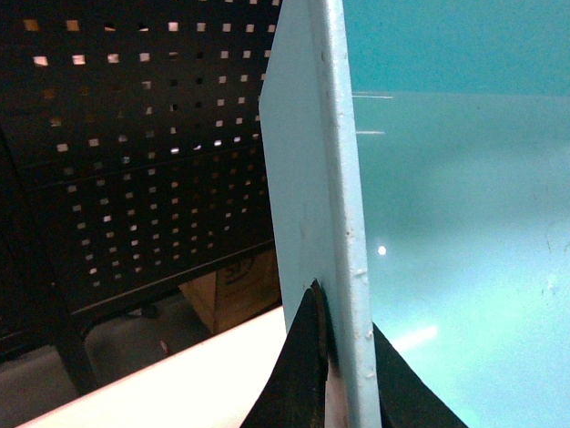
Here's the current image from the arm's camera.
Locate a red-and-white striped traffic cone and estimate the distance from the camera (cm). not in this picture
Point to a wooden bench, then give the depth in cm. not in frame
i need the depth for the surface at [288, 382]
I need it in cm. 6.6
